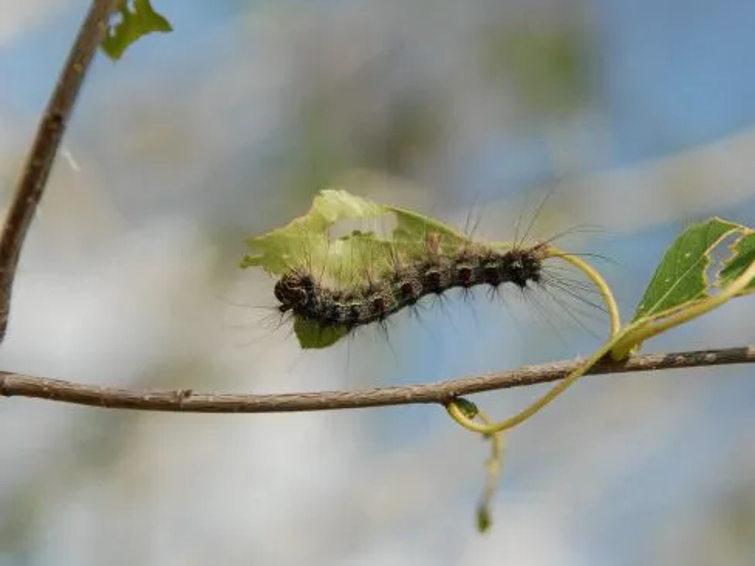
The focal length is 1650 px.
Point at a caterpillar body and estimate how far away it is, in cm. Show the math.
Location: (404, 286)
Opposite edges: (280, 308), (543, 259)
Size in the image = √((543 − 280)² + (308 − 259)²) = 268 px
Physical size ≈ 3.4 cm
Distance from the camera = focal length × physical size ÷ size in the image = 1650 × 3.4 ÷ 268 = 20.9 cm
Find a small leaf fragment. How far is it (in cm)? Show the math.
Location: (348, 249)
Opposite edges: (240, 265), (463, 234)
Size in the image = √((463 − 240)² + (265 − 234)²) = 225 px
Physical size ≈ 2.6 cm
Distance from the camera = focal length × physical size ÷ size in the image = 1650 × 2.6 ÷ 225 = 19.1 cm
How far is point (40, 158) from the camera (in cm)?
13.7
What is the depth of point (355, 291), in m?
0.202
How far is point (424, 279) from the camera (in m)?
0.210
